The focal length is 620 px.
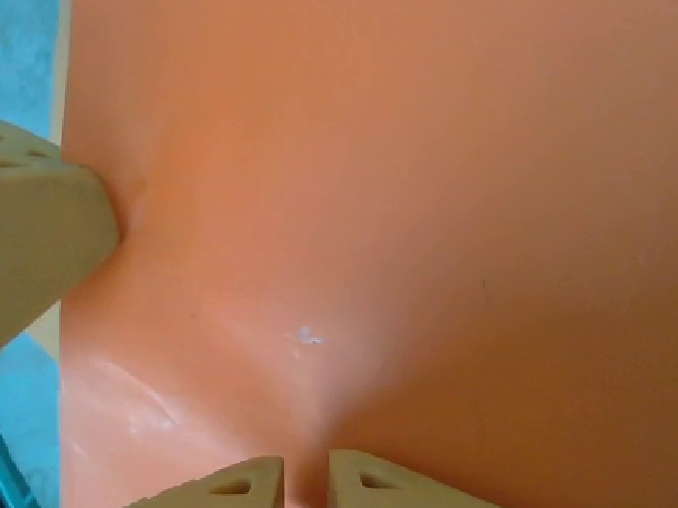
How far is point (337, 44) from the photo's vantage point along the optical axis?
86 millimetres

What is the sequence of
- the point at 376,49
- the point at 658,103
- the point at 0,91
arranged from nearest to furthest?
the point at 658,103 < the point at 376,49 < the point at 0,91

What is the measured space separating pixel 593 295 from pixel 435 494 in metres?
0.03

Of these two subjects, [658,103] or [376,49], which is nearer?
[658,103]

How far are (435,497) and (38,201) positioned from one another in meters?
0.07

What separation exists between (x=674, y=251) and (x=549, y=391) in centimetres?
2.0

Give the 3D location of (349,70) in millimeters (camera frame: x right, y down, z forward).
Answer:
(1, -25, 85)

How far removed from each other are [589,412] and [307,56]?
0.06 metres

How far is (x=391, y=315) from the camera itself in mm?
84

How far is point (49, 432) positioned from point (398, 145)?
1.227 feet

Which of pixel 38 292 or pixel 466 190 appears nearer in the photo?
pixel 466 190

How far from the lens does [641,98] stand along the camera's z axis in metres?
0.06

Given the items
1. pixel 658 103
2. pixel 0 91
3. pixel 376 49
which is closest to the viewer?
pixel 658 103

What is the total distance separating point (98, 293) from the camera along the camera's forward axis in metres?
0.12

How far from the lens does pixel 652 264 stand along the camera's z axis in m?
0.06

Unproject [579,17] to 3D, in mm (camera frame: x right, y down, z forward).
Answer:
(26, -25, 67)

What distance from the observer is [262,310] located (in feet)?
0.33

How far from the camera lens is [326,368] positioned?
9.2 cm

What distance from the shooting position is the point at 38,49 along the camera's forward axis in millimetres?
367

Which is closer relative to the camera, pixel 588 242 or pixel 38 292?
pixel 588 242

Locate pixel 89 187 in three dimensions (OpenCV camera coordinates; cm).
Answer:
(-4.3, -1.1, 10.3)

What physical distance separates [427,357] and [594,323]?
2.2cm

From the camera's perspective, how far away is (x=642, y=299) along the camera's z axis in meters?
0.07
